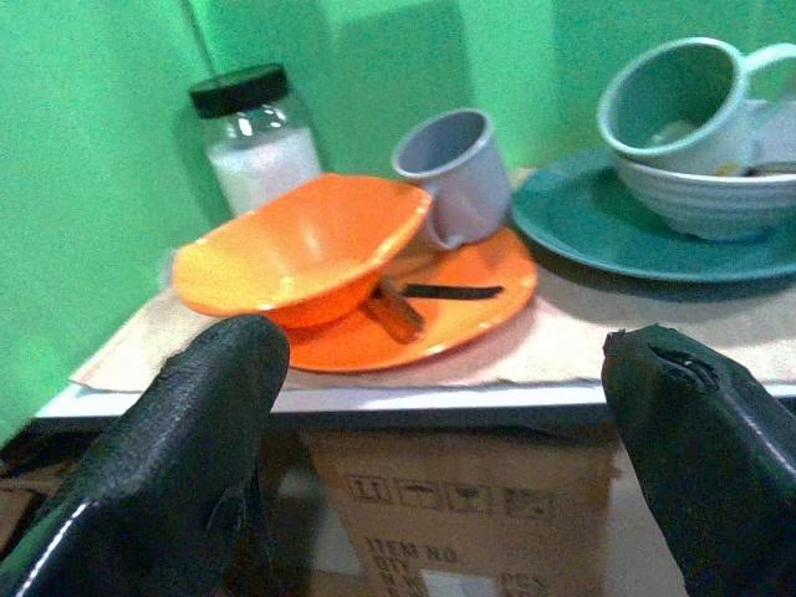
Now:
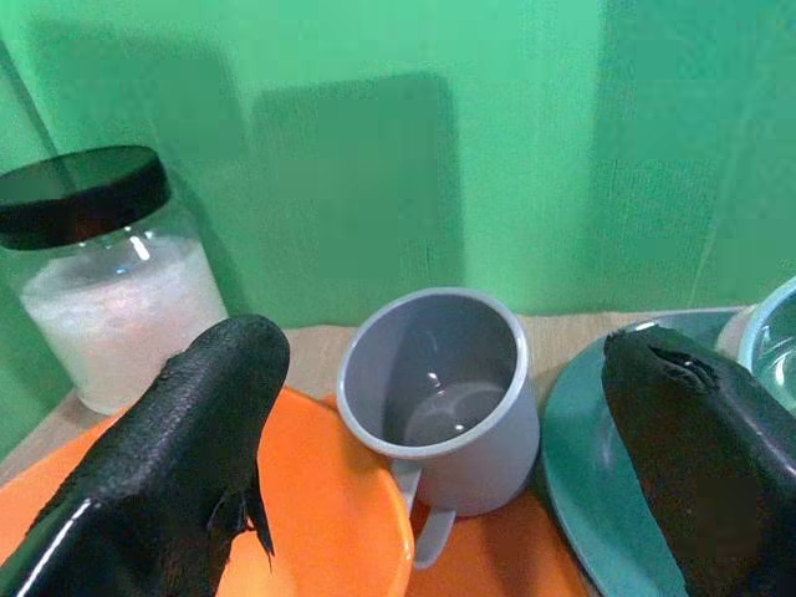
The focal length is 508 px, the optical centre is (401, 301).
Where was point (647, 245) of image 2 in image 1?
[600, 104]
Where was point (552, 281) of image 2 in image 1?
[539, 138]
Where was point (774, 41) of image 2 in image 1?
out of view
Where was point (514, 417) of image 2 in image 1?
[482, 156]
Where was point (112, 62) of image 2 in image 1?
[253, 11]
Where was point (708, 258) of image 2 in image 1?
hidden
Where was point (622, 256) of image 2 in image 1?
[584, 114]
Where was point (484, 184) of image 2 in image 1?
[485, 69]
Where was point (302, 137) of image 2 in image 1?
[367, 48]
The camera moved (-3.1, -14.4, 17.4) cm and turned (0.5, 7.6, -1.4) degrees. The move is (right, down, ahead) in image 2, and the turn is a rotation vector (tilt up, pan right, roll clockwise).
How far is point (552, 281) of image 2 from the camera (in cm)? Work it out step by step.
Match in image 1: (539, 138)
Lens distortion: small
Without the rotation = (539, 138) rotated by (-0.5, -7.6, 1.4) degrees = (472, 150)
Shift in y = 150 - 281 = -131 px
Pixels from centre = 150 - 301 = -151 px
Depth = (focal length · move down - pixels from centre · move ahead) / shift = (508 · (-14.4) - (-151) · 17.4) / (-131) = (-7315.2 - (-2627.4)) / (-131) = -4687.8 / (-131) = 35.8 cm
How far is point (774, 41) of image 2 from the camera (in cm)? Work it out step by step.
Match in image 1: out of view, so can't triangulate
Depth ≈ 25.6 cm
